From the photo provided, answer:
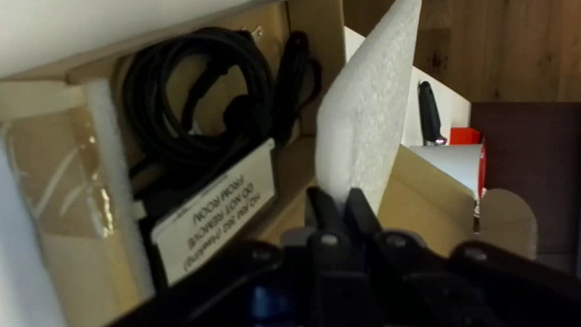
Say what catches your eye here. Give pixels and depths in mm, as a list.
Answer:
- white label (217, 210): 240 mm

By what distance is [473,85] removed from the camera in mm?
1786

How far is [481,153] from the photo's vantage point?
29.60 inches

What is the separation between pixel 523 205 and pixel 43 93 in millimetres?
342

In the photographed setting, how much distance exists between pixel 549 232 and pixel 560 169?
174 mm

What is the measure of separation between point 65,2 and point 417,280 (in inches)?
6.89

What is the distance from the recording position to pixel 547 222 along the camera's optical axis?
1392 millimetres

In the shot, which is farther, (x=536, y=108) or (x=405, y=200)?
(x=536, y=108)

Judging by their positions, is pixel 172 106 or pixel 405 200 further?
pixel 405 200

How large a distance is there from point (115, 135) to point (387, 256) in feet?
0.32

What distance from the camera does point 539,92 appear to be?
170.3cm

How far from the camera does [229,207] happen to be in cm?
24.8

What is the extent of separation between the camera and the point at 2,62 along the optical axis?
0.561ft

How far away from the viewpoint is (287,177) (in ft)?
1.07

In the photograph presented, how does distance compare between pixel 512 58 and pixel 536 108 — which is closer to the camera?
pixel 536 108

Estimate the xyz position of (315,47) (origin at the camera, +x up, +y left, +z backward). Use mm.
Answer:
(89, -18, -373)

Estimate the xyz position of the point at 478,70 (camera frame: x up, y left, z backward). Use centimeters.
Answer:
(32.8, -65.6, -177.1)

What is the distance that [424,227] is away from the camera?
0.35m
